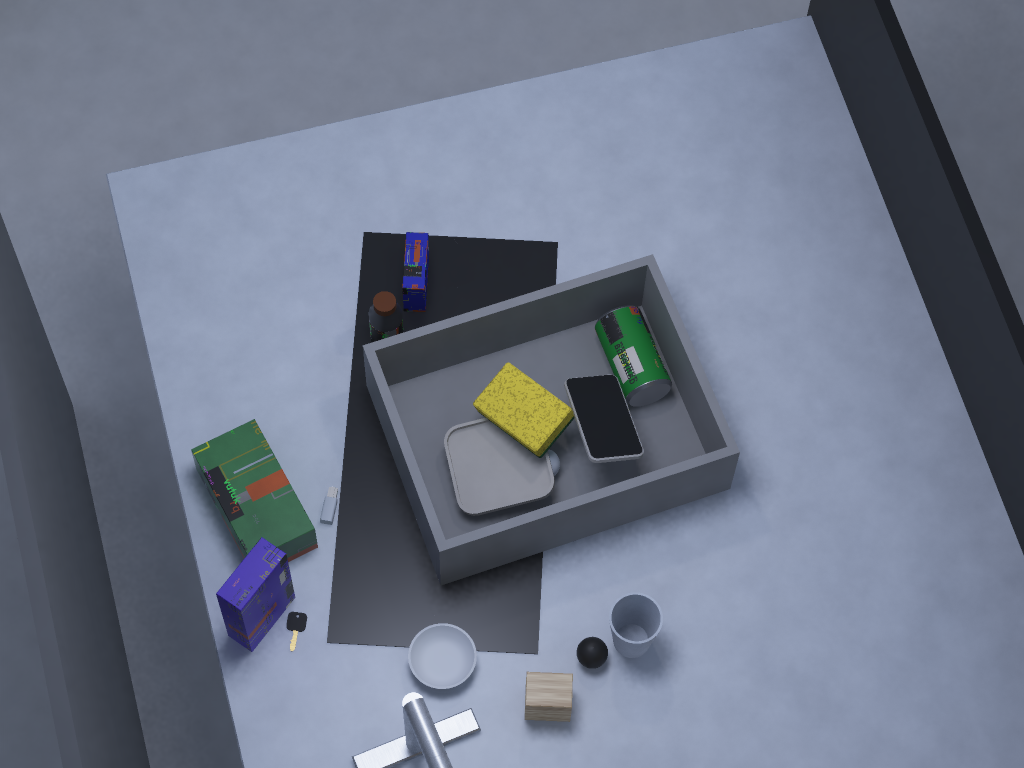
From where this photo was taken, how far away is the bottle at pixel (385, 317)? Use cm. Leave out the unit. 298
What's the distance to the block at pixel (548, 696) from the camera position? Use cm. Leave out the unit. 281
How far is pixel (698, 424) from where the picture was taken? Use cm. Leave out the unit. 300
Compute the depth of the ball at pixel (592, 652) in camera coordinates. Use cm. Leave out the unit. 285
How far is the tray at pixel (494, 469) from me, looking through this camera? Use cm. Leave out the unit. 296
